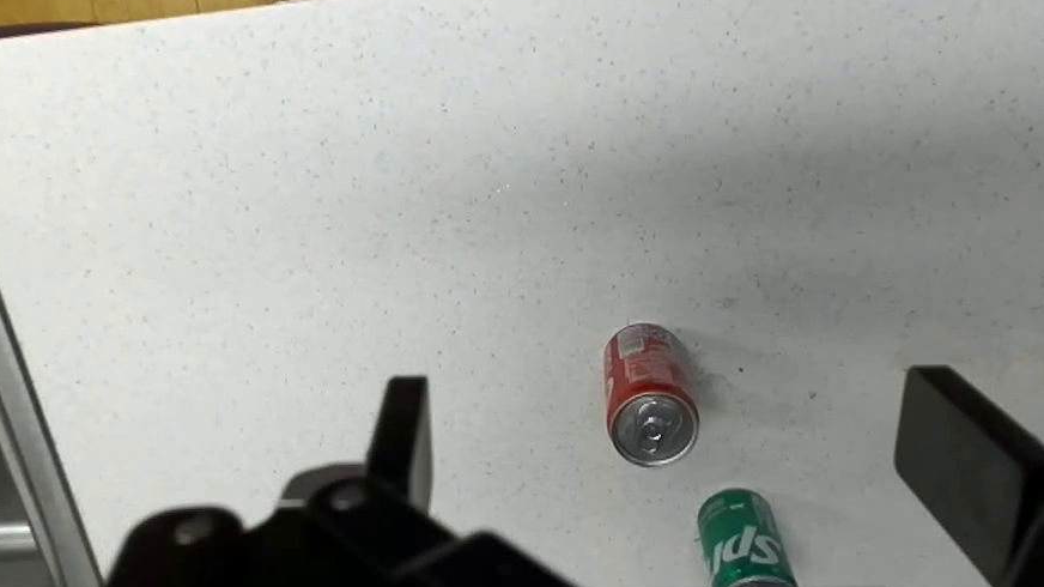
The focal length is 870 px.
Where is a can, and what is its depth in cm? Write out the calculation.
Location: (654, 413)
Edges: (606, 404), (686, 384)
Size in the image = √((686 − 606)² + (404 − 384)²) = 82 px
Real size ≈ 5.1 cm
Depth = focal length × real size / size in the image = 870 × 5.1 / 82 = 54.1 cm
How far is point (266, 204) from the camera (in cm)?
61.3
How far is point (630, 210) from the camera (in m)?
0.593
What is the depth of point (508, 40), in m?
0.557
